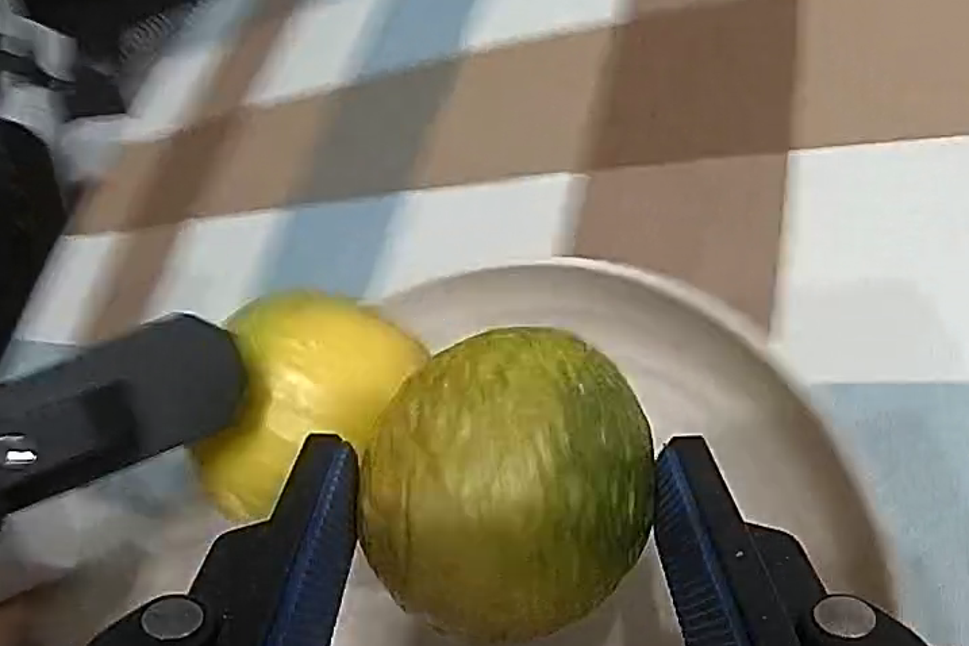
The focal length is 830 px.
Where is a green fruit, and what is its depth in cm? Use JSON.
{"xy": [506, 480], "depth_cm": 10.5}
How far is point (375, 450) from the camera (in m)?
0.12
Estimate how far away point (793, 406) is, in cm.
14.8
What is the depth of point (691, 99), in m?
0.24
